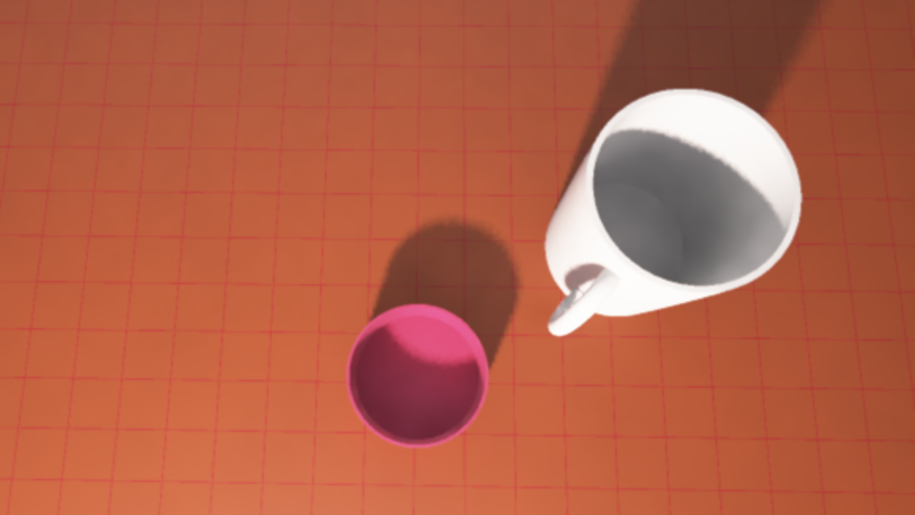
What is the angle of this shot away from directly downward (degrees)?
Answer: About 14°
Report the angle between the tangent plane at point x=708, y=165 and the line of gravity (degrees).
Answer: About 2°
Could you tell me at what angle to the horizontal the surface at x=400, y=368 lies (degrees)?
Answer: About 0°
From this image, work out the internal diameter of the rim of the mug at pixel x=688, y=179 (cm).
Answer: About 9.0 cm
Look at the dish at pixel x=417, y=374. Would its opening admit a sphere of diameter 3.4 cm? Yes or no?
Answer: Yes
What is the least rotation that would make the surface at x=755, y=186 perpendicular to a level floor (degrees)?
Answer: About 2°
